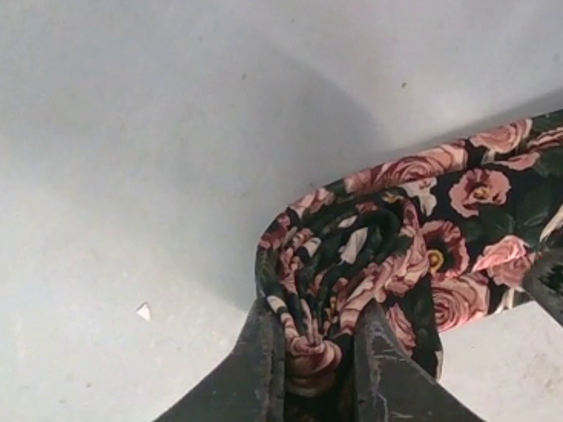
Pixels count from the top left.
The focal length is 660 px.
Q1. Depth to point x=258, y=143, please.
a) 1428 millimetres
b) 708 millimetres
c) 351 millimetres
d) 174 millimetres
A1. d) 174 millimetres

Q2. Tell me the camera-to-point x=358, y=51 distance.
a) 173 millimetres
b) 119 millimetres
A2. a) 173 millimetres

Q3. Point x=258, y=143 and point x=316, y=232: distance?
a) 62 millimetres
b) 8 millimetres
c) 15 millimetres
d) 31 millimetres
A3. d) 31 millimetres

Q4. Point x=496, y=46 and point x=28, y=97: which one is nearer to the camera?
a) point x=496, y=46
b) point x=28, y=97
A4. b) point x=28, y=97

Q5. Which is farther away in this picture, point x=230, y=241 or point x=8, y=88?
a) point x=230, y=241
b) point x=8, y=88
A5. a) point x=230, y=241

